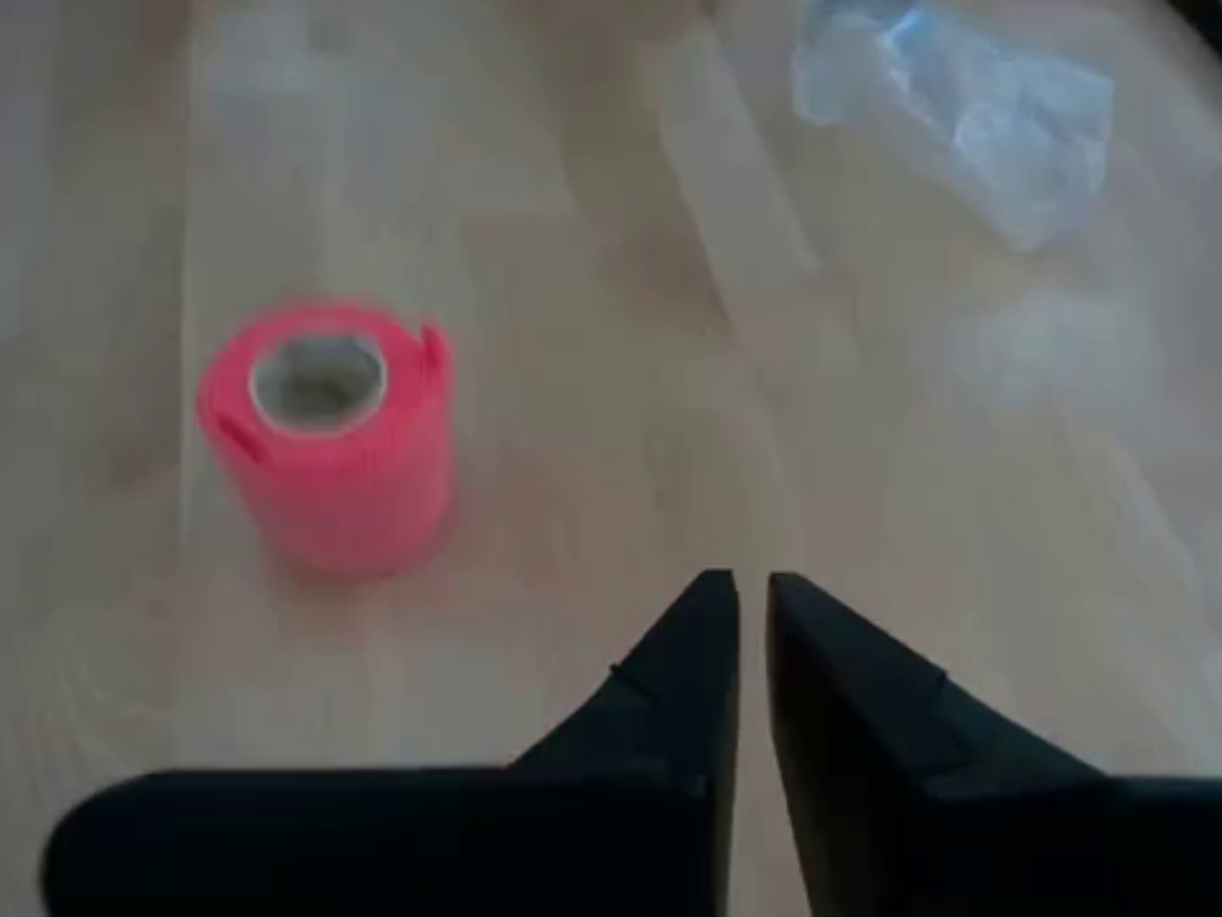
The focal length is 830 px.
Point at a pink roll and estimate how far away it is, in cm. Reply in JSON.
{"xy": [322, 406], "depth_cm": 18.8}
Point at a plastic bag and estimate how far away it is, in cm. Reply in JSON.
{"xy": [989, 113], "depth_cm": 39.0}
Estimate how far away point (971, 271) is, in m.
0.33
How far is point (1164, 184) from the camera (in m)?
0.39
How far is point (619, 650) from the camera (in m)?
0.22
